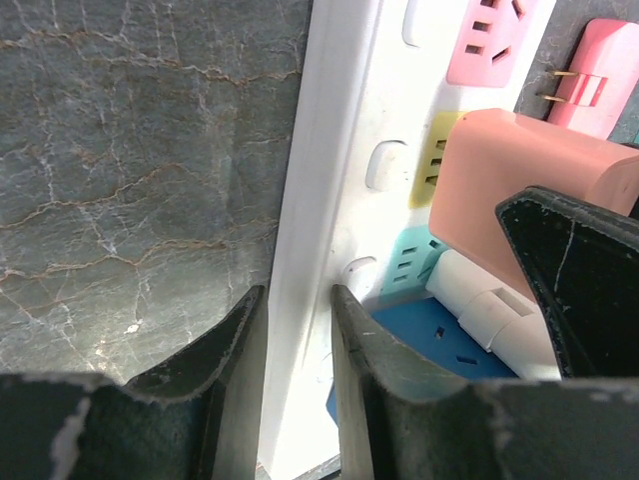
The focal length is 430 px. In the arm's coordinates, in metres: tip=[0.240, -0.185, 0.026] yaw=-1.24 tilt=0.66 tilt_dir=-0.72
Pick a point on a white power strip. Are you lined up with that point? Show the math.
White power strip: pixel (375, 90)
Where the gripper would land if lowered vertically: (296, 295)
Gap right in the picture ~ 0.020 m
Gap up in the picture ~ 0.067 m
Picture right, in the arm's axes = (cos(yaw), sin(yaw)) = (cos(-1.24), sin(-1.24)) = (0.325, -0.946)
Picture up, in the arm's axes = (-sin(yaw), cos(yaw)) = (0.946, 0.325)
Move = gap right * picture right + gap up * picture up = 0.020 * (0.325, -0.946) + 0.067 * (0.946, 0.325) = (0.070, 0.003) m
Goal = tip + move = (0.240, -0.185) + (0.070, 0.003) = (0.310, -0.182) m
Distance to move = sqrt(0.070**2 + 0.003**2) = 0.070 m
Lined up (within 0.02 m)? 0.070 >= 0.02, so no
